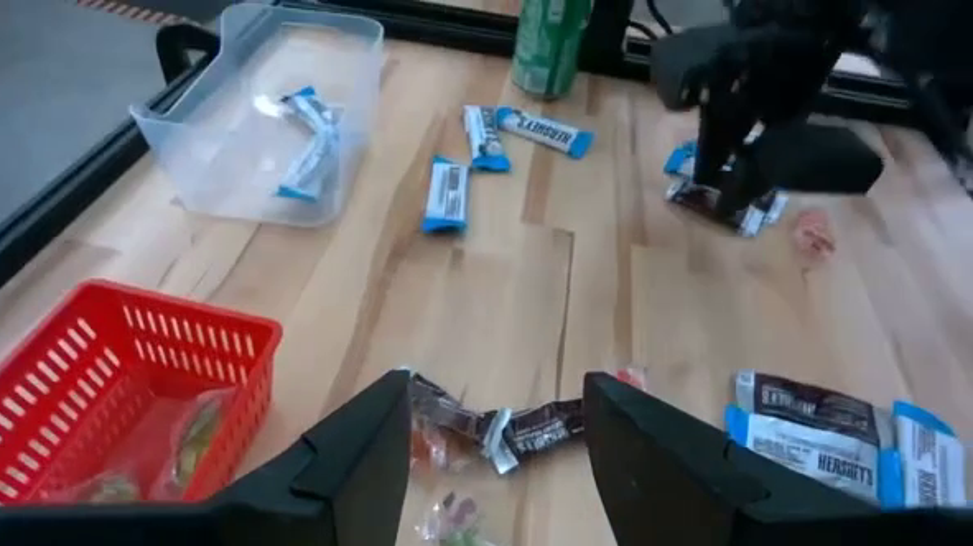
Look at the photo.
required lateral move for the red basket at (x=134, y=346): left
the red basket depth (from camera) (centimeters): 30
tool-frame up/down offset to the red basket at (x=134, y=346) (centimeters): down by 7
